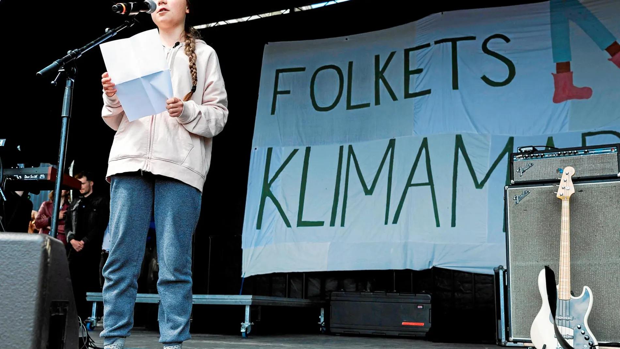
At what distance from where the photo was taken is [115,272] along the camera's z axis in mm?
1518

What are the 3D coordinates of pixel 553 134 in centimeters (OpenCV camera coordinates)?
(180, -30, 393)

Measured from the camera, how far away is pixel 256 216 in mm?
4723

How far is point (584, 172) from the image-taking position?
8.17 ft

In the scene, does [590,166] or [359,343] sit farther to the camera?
[359,343]

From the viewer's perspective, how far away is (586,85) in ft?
12.8

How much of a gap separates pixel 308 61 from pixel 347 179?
1.22 meters

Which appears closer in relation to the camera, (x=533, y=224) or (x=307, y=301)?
(x=533, y=224)

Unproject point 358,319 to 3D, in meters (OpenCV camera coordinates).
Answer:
(0.36, 1.10, 4.04)

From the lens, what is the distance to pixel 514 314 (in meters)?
2.57

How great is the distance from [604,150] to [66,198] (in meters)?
4.25

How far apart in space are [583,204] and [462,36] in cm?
229

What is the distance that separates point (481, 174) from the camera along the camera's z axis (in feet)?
13.3

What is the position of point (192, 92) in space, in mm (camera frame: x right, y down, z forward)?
(-369, -255, 1667)

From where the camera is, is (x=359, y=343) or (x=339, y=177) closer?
(x=359, y=343)

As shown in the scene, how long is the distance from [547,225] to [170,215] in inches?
72.2

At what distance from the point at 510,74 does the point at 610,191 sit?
1.93 metres

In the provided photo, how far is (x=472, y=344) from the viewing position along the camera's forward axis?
3.31m

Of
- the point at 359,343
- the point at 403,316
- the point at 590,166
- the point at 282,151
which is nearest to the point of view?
the point at 590,166

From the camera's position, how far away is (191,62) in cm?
167

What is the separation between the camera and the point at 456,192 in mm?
4086

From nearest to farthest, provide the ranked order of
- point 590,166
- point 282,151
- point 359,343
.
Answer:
point 590,166, point 359,343, point 282,151

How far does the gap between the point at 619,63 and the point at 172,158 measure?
3.57 metres
